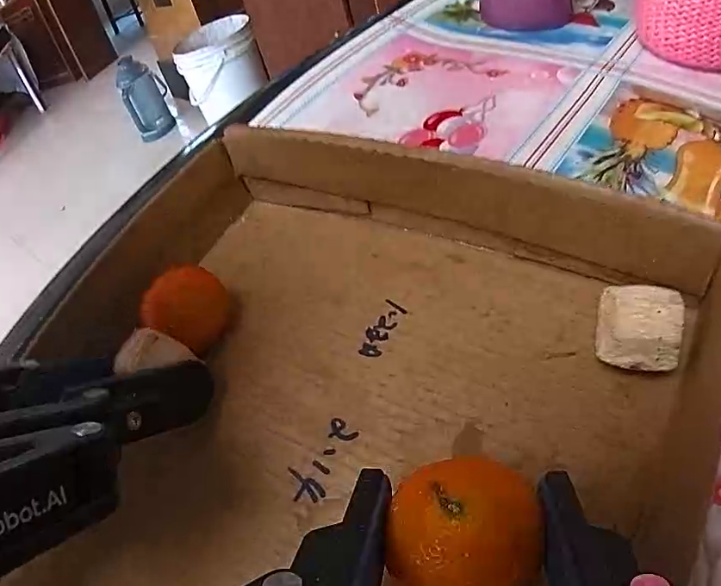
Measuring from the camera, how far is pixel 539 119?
233 mm

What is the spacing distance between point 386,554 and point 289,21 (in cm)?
157.7

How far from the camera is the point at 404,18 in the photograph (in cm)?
32.8

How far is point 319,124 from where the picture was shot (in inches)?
10.80

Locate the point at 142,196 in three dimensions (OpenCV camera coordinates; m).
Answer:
(-0.122, -0.054, 0.273)

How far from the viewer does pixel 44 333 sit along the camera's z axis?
175 mm

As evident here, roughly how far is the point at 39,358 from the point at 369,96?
0.695ft

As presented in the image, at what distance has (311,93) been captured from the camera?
289 millimetres

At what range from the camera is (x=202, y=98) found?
1723 millimetres

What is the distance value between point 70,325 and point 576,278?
0.610ft

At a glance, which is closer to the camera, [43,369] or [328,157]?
[43,369]

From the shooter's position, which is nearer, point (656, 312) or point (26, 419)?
point (26, 419)

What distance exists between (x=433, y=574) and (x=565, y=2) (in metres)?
0.34

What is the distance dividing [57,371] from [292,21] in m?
1.50

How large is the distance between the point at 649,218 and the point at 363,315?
0.10m

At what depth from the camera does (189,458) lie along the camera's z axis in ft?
0.53

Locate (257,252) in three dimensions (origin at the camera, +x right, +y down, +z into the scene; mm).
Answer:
(-43, -17, 216)

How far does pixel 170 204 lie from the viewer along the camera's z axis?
0.21 meters

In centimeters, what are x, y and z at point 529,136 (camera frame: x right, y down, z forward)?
(7.4, -7.3, 22.6)

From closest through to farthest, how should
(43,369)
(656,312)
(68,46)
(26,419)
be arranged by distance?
(26,419), (656,312), (43,369), (68,46)

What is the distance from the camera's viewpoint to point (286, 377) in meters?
0.17

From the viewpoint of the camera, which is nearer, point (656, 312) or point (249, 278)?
point (656, 312)

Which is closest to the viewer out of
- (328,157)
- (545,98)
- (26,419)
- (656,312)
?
(26,419)
